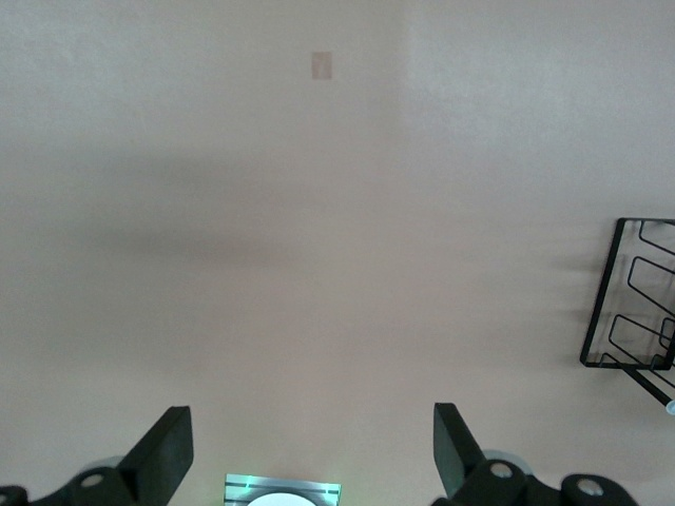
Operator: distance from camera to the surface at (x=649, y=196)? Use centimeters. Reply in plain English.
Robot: The range from the camera to the surface at (x=649, y=196) is 53.0 centimeters.
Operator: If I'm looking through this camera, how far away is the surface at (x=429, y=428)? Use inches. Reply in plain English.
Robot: The surface at (x=429, y=428) appears at a camera distance of 25.7 inches.
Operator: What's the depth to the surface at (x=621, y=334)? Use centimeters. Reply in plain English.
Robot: Seen from the camera, the surface at (x=621, y=334) lies at a depth of 59.6 centimeters.
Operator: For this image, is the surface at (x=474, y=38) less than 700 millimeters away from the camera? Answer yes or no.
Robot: yes
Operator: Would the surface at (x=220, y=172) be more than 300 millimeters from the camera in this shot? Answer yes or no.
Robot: yes
